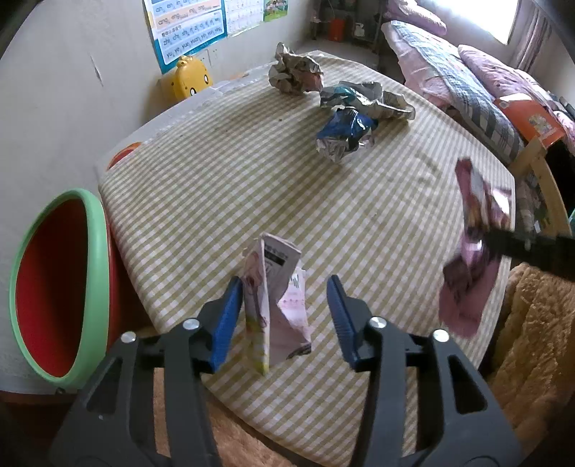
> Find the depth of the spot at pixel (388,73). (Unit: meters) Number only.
1.154
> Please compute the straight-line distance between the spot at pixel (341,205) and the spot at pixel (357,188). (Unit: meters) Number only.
0.030
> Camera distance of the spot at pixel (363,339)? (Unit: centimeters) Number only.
7.1
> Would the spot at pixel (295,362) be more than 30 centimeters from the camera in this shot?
nope
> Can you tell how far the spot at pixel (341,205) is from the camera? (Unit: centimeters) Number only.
20.8
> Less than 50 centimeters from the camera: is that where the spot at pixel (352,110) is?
yep
